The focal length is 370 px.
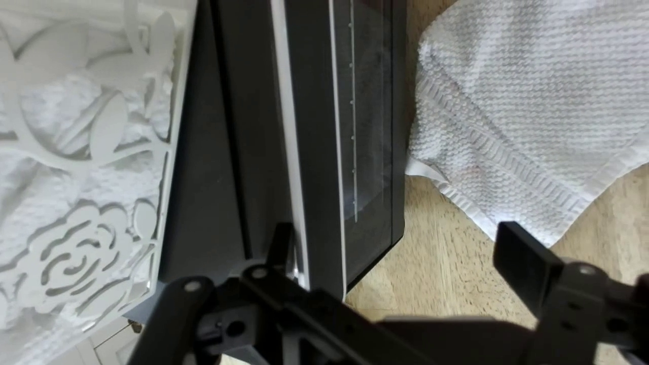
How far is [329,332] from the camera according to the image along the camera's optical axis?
0.08 m

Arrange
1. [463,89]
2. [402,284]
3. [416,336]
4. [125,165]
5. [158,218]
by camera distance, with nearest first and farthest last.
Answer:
1. [416,336]
2. [125,165]
3. [158,218]
4. [463,89]
5. [402,284]

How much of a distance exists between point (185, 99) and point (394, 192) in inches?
7.43

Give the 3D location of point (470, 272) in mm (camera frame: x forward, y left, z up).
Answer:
(338, -130, -79)

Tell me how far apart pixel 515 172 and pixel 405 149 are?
0.09 m

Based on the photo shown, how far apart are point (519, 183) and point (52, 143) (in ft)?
0.94

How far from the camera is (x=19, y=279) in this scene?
12.6 centimetres

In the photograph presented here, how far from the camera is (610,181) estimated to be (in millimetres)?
259

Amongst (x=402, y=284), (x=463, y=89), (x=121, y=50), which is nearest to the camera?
(x=121, y=50)

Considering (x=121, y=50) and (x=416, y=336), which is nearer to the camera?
(x=416, y=336)

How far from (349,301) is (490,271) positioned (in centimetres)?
15.2

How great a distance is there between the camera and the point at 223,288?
0.12 metres

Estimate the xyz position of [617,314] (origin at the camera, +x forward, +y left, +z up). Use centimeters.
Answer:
(11.2, -8.8, -3.9)

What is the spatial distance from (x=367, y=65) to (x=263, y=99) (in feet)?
0.42

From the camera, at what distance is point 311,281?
15.6 centimetres

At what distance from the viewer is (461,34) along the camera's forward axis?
26.2cm

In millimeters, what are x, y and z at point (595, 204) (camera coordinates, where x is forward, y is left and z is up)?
(282, -203, -14)

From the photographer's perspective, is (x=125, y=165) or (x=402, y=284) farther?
(x=402, y=284)

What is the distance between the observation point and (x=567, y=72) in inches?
9.80

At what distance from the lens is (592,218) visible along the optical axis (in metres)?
0.28

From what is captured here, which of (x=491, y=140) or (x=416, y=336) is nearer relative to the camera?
(x=416, y=336)

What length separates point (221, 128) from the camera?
0.492ft

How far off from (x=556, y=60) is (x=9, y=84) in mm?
287
